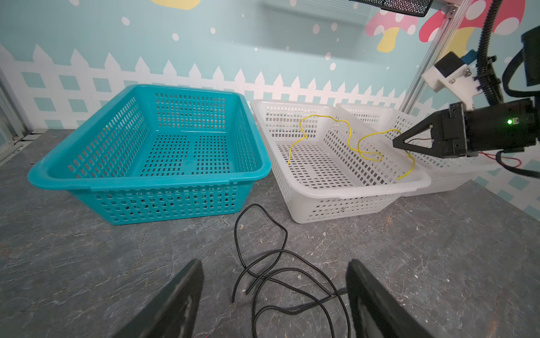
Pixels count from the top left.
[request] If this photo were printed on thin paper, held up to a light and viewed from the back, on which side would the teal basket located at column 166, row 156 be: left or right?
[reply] right
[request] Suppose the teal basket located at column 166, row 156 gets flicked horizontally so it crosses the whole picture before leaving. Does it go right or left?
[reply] right
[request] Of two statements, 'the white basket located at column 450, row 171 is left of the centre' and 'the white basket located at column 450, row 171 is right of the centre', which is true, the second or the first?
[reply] the second
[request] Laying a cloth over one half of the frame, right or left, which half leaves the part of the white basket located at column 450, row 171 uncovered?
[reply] left
